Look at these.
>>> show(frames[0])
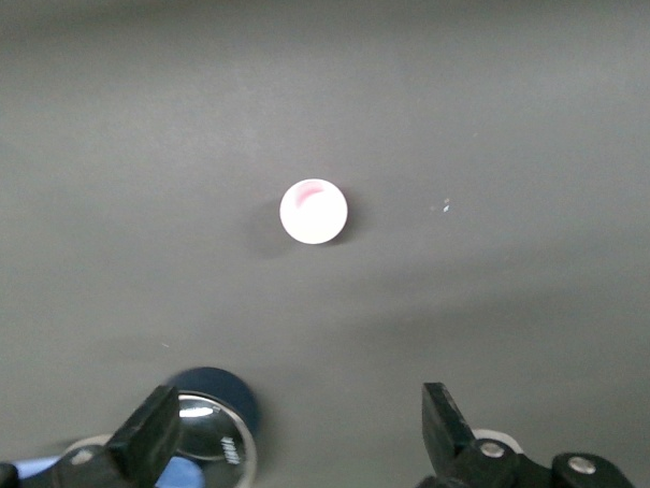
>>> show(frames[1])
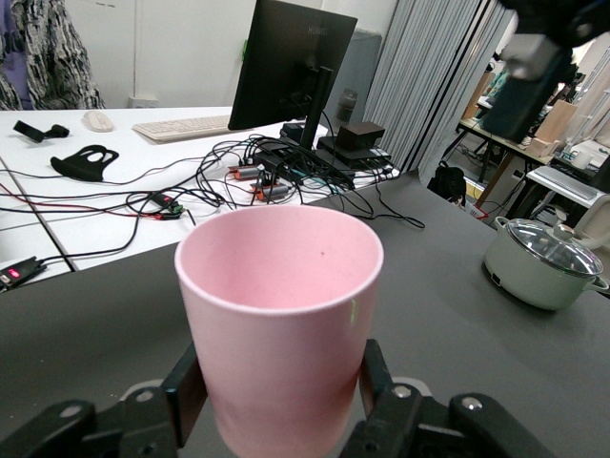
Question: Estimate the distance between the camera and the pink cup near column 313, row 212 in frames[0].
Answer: 53.0 centimeters or so.

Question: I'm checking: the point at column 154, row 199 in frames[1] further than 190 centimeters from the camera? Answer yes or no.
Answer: no

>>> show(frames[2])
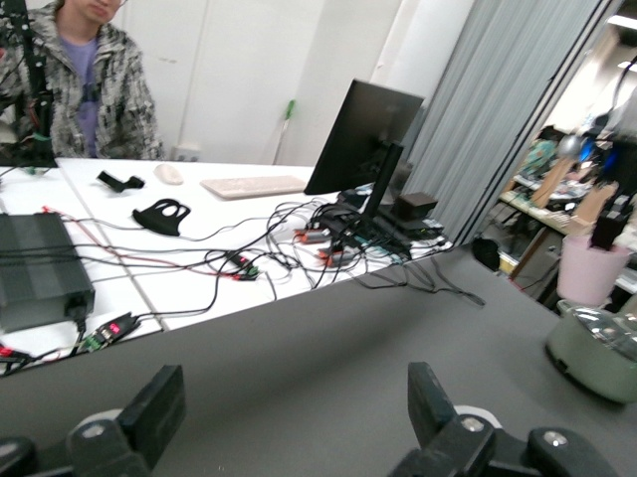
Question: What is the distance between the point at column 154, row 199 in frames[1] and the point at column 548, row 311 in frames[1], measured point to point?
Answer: Around 102.9 centimeters, point to point.

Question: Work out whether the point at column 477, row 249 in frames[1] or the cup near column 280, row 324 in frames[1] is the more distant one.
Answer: The point at column 477, row 249 in frames[1] lies farther out.

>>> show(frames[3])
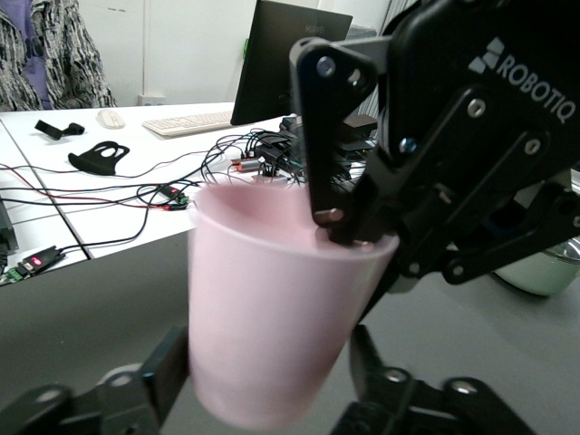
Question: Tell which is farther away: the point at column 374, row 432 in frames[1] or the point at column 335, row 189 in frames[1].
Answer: It's the point at column 335, row 189 in frames[1].

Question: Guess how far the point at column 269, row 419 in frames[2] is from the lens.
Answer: Roughly 58.3 centimeters from the viewpoint.

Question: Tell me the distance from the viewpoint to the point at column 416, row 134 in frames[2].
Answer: 269.8 centimeters, roughly.

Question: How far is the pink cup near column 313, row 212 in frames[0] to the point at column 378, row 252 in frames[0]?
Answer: Approximately 11.6 centimeters.

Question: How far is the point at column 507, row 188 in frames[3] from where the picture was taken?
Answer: The depth is 11.6 centimeters.

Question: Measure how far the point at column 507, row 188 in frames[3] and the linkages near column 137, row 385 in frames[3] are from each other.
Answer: ~13.5 centimeters

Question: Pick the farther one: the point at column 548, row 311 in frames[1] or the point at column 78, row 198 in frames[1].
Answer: The point at column 548, row 311 in frames[1].

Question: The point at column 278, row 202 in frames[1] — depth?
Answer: About 100.8 centimeters.

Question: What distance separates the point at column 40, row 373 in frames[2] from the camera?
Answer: The point at column 40, row 373 in frames[2] sits about 52.1 centimeters away.

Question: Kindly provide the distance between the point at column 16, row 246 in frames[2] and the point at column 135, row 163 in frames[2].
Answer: Just about 59.9 centimeters.

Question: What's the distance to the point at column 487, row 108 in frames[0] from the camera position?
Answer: I'd say 54.9 centimeters.

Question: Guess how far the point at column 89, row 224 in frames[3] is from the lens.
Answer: Its depth is about 73.3 centimeters.

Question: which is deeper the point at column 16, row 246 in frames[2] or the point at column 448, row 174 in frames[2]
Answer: The more distant is the point at column 448, row 174 in frames[2].

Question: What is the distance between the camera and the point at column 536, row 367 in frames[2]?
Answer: Somewhere near 97.3 centimeters.

